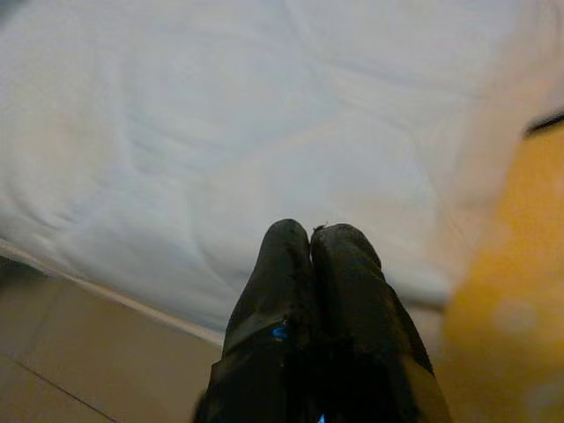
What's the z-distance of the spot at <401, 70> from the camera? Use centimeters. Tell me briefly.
Roughly 16.0 cm from the viewpoint.
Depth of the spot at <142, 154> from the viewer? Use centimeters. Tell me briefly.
It's about 18.6 cm away.
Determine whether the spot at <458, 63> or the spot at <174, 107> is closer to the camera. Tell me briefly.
I'd say the spot at <458, 63>.
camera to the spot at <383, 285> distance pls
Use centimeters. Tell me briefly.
It's 6.9 cm away.
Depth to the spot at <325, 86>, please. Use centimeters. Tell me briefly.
It's about 16.9 cm away.
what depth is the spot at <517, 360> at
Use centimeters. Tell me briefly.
10.9 cm, roughly.
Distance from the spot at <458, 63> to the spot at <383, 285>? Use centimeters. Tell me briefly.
It comes to 12.8 cm.
